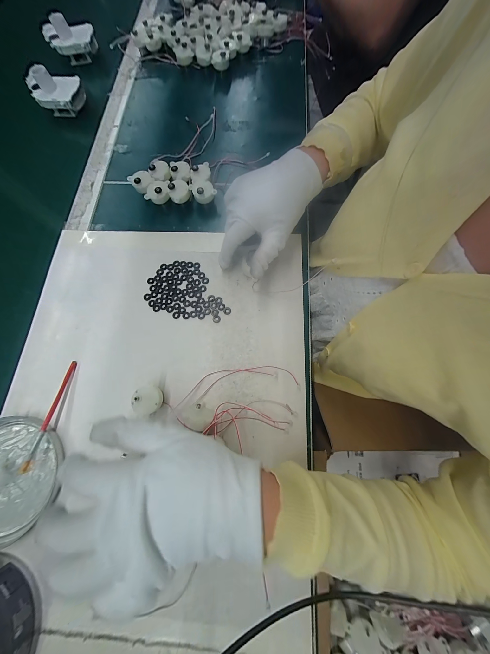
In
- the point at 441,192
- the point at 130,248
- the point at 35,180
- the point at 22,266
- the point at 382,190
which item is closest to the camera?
the point at 441,192

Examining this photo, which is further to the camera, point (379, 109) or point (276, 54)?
point (276, 54)

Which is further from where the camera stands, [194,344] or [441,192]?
[194,344]

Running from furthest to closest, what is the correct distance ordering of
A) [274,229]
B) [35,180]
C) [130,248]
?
[35,180]
[130,248]
[274,229]

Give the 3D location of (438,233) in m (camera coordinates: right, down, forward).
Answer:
(0.143, -0.069, 0.152)

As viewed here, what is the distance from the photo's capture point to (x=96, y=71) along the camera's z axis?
1.448ft

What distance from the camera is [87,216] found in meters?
0.337

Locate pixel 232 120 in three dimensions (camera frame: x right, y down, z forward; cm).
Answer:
(-2.4, -37.9, 38.0)

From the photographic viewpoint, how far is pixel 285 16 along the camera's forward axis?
41.9cm

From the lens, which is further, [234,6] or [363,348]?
[234,6]

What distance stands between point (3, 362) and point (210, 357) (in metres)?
0.924

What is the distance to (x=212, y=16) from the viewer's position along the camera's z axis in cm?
41.2

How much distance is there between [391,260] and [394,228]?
27 millimetres

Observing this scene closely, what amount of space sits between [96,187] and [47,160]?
51.2 centimetres

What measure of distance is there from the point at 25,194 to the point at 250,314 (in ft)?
2.881

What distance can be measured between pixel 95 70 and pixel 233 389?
71.6cm

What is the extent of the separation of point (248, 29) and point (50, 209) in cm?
75.6

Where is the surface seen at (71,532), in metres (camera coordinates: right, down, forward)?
(-0.119, 0.141, 0.142)

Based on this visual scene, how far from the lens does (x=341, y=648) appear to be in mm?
276

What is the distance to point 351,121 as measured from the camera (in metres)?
0.253

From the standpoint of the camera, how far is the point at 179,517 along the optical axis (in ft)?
0.461

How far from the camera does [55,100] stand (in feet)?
1.200

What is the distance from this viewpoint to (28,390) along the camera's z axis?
27.1 cm
